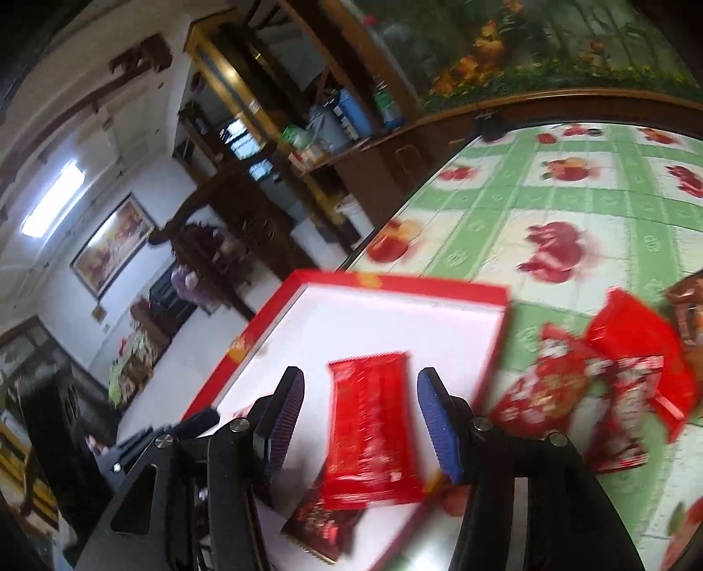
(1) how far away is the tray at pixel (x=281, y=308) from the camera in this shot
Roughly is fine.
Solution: It's 33 centimeters away.
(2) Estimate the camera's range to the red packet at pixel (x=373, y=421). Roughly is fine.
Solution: Maybe 16 centimeters.
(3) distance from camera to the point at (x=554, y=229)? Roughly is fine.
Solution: Estimated at 21 centimeters.
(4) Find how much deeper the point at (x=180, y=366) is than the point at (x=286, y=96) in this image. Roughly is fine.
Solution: The point at (x=180, y=366) is farther by 102 centimeters.
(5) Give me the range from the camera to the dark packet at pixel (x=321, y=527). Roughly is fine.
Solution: The depth is 12 centimeters.
